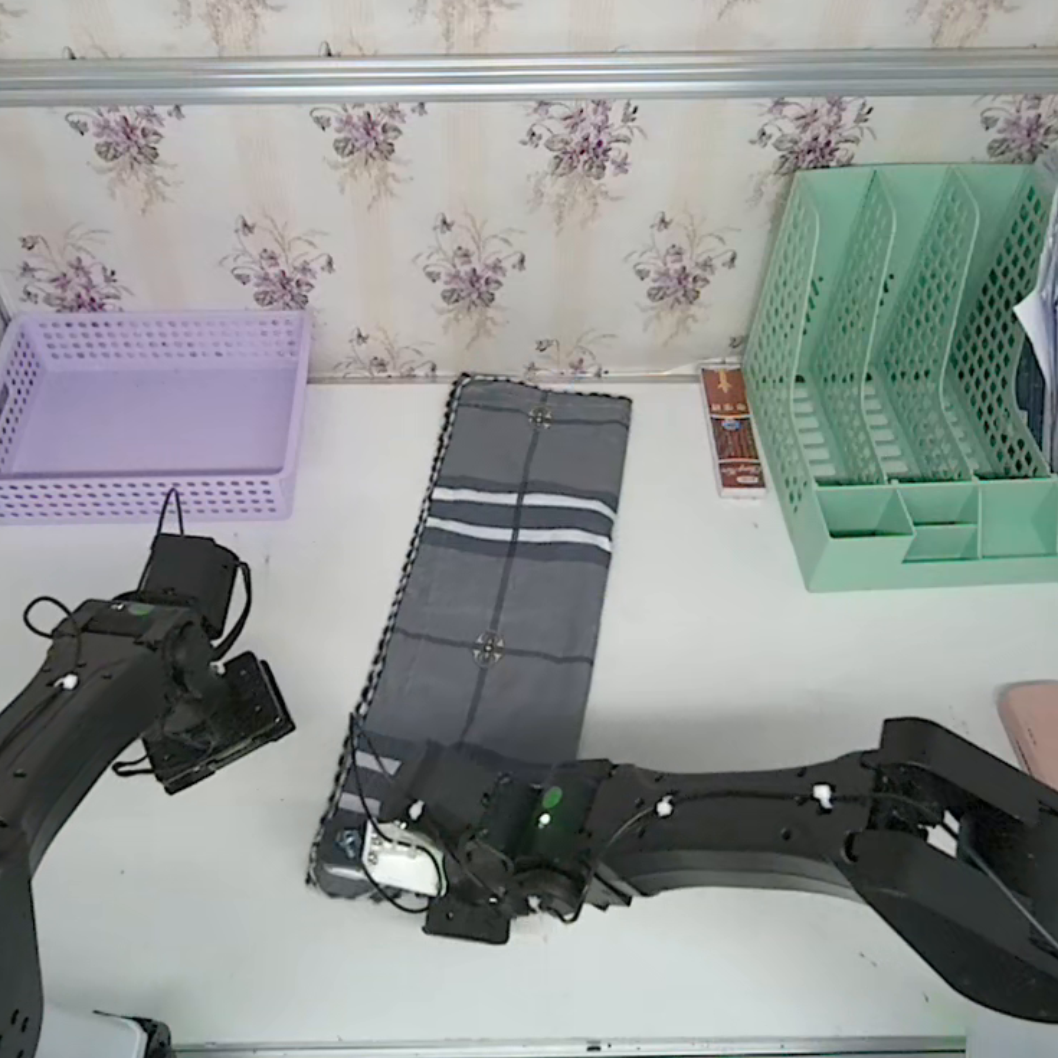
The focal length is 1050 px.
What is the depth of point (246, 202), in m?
1.10
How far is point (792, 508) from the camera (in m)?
1.10
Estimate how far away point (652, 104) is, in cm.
102.9
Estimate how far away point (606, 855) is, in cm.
59.4
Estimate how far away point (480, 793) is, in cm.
67.4
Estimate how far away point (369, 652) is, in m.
1.00
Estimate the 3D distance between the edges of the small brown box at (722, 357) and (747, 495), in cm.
19.2
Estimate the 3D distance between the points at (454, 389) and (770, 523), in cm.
38.3
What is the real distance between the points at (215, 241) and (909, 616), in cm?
81.4
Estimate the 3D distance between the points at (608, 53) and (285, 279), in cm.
42.2
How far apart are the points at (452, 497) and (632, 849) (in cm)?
58.5
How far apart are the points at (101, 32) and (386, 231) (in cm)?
32.8
